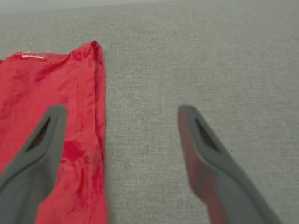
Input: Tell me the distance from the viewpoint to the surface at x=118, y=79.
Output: Approximately 29.2 centimeters.
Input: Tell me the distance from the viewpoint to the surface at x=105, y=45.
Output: Approximately 33.8 centimeters.
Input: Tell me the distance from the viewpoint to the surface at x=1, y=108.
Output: Approximately 25.8 centimeters.
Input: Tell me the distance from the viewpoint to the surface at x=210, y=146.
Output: Approximately 9.2 centimeters.
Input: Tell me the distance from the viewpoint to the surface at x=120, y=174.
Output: Approximately 22.1 centimeters.
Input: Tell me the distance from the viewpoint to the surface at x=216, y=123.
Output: Approximately 25.3 centimeters.
